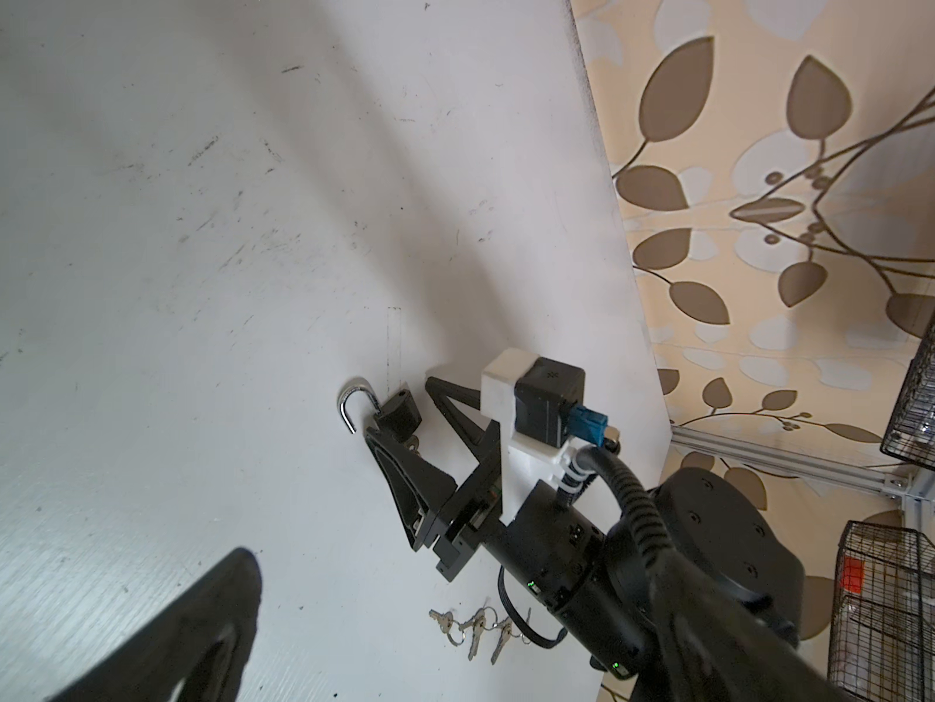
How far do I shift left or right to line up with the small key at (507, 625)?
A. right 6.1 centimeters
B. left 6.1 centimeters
A
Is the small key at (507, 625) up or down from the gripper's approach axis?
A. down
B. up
A
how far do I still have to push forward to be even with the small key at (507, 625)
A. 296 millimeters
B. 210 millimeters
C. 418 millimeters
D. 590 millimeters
B
